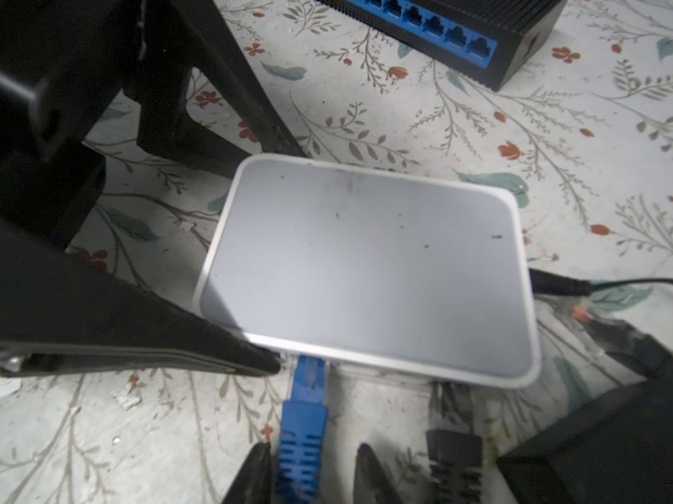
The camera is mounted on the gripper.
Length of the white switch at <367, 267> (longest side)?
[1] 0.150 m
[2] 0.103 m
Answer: [2] 0.103 m
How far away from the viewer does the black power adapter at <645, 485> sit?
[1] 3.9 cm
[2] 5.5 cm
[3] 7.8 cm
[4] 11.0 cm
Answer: [3] 7.8 cm
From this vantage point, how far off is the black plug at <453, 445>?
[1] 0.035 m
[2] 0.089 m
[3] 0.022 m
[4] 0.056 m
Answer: [2] 0.089 m
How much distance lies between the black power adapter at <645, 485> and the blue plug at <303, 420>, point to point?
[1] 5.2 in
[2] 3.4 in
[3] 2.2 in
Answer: [2] 3.4 in
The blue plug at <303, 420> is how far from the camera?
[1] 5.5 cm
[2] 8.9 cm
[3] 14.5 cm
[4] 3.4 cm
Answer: [2] 8.9 cm
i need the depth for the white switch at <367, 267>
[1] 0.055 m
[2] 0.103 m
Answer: [2] 0.103 m
